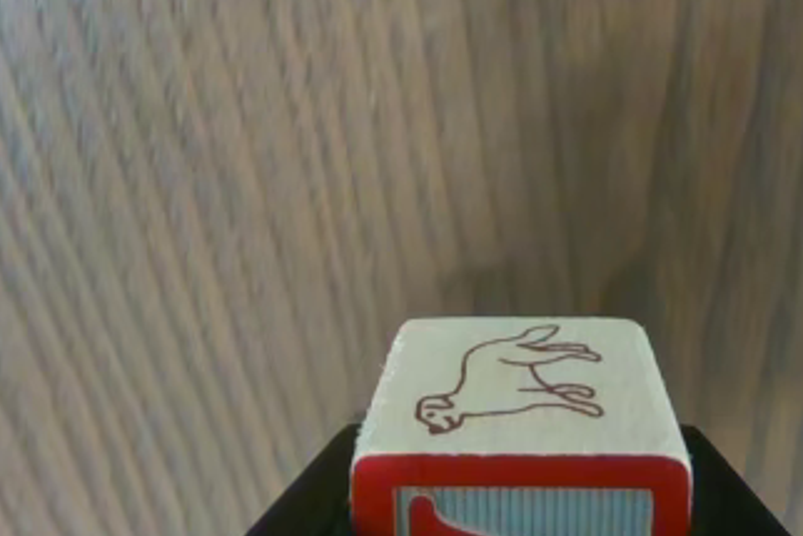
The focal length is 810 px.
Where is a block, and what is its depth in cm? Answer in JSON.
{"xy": [519, 464], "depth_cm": 7.0}
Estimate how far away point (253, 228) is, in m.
0.11
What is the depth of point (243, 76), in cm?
10.0
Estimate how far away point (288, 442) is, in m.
0.12
